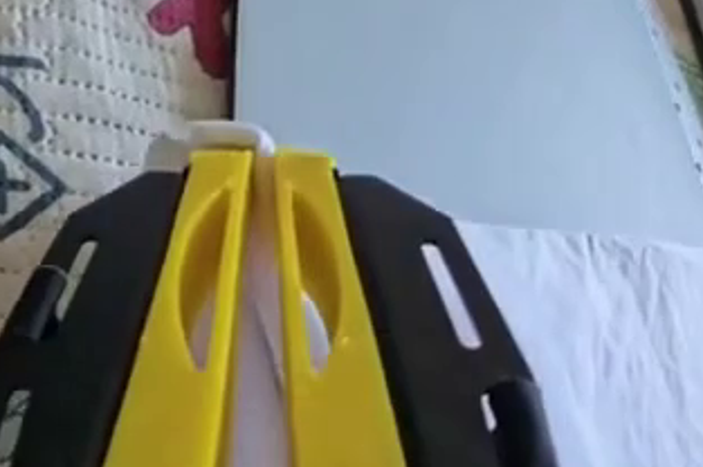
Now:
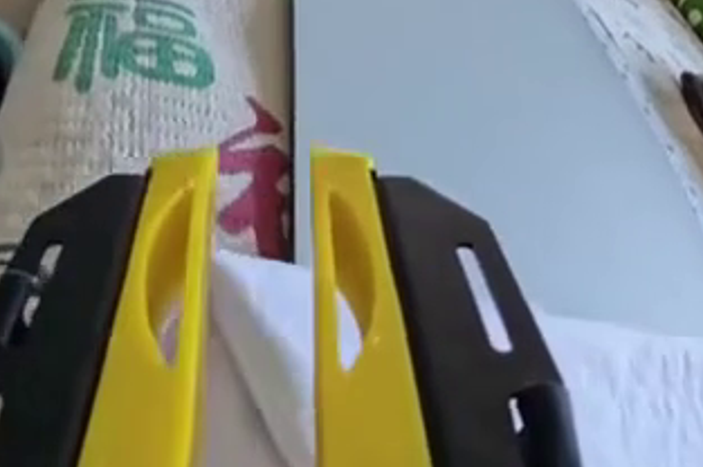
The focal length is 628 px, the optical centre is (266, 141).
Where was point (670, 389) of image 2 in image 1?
[623, 236]
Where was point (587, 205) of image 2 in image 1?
[552, 32]
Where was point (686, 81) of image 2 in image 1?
out of view
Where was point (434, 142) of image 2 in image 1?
out of view
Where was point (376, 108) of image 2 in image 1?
out of view
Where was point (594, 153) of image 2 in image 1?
out of view
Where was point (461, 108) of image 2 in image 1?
out of view
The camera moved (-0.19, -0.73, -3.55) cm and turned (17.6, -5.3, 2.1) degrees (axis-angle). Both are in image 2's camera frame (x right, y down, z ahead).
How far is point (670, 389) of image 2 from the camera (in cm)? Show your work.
In image 1: (623, 236)
Lens distortion: too large to triangulate
Estimated depth ≈ 31.8 cm
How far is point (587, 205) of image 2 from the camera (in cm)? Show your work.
In image 1: (552, 32)
Lens distortion: too large to triangulate
Estimated depth ≈ 42.8 cm
